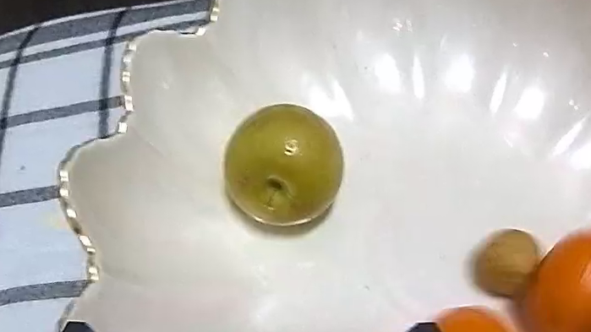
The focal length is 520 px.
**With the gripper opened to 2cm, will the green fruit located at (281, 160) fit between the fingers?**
no

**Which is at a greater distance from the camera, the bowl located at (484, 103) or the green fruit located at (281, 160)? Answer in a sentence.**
The bowl sits farther back.

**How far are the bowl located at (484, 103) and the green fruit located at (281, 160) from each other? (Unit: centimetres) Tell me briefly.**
Somewhere around 12.4cm.

